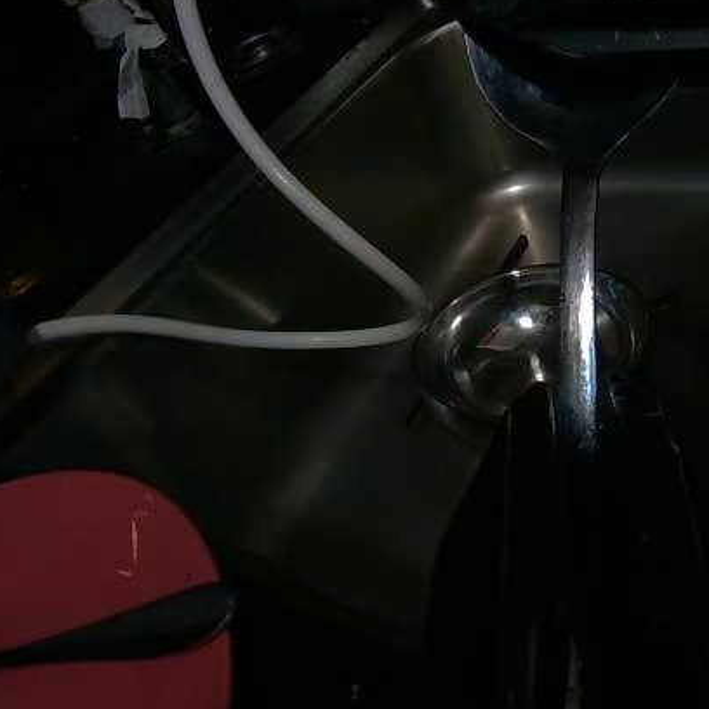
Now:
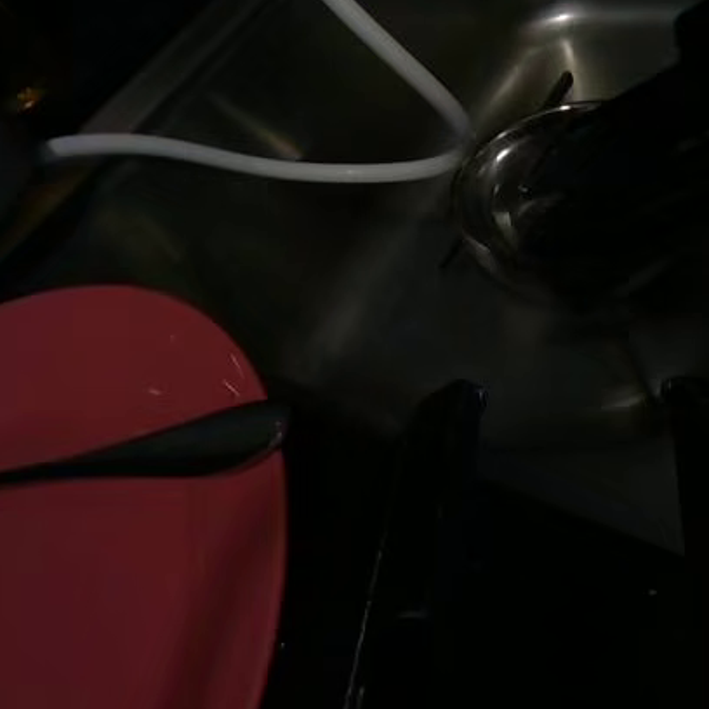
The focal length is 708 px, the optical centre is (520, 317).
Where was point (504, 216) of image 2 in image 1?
[463, 374]
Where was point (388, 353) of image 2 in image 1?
[354, 508]
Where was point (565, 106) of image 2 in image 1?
[516, 271]
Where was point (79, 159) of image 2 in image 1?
[62, 340]
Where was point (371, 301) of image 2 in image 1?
[338, 457]
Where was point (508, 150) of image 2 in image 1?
[466, 312]
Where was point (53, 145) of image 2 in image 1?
[40, 328]
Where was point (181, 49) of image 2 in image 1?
[164, 236]
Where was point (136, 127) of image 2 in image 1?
[118, 308]
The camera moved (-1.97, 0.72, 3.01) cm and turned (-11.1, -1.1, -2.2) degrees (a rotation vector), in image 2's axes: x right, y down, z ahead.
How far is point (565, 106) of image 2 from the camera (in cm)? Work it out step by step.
In image 1: (516, 271)
Lens distortion: small
With the camera's turn undone = (516, 271) rotated by (11.1, 1.1, 2.2) degrees = (534, 130)
Disparity in x = 534 - 565 = -31 px
Pixels from centre = 534 - 520 = 14 px
Depth = (focal length * move right - pixels from centre * move ahead) / disparity = (708 * (-1.97) - 14 * 3.01) / (-31) = (-1394.76 - 42.14) / (-31) = -1436.9 / (-31) = 46.4 cm
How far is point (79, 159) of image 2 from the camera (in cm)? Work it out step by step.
In image 1: (62, 340)
Lens distortion: small
With the camera's turn undone = (62, 340) rotated by (11.1, 1.1, 2.2) degrees = (77, 185)
Disparity in y = 185 - 159 = 26 px
Pixels from centre = 185 - 317 = -132 px
Depth = (focal length * move down - pixels from centre * move ahead) / disparity = (708 * 0.72 - (-132) * 3.01) / 26 = (509.76 - (-397.32)) / 26 = 907.08 / 26 = 34.9 cm
